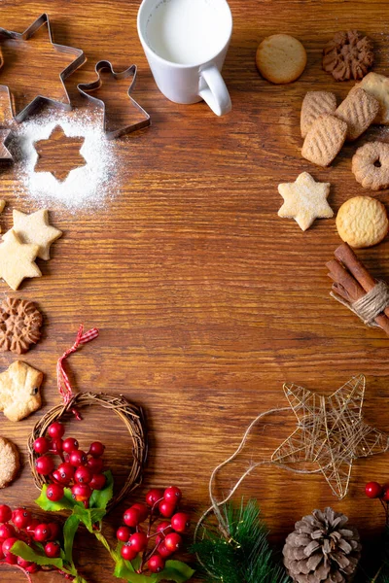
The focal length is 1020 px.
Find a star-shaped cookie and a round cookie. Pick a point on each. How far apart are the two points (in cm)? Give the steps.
Star-shaped cookie: at (304, 200), depth ≈ 95.3 cm
Round cookie: at (281, 58), depth ≈ 97.7 cm
Difference across the image ≈ 14.0 cm
Depth difference = 97.7 - 95.3 = 2.4 cm
Total distance = √(difference across the image² + depth difference²) = √(14.0² + 2.4²) = 14.2 cm
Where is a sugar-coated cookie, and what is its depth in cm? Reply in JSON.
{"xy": [357, 112], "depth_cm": 95.4}
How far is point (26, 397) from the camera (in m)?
0.933
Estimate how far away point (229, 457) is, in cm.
92.7
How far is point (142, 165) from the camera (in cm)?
97.8
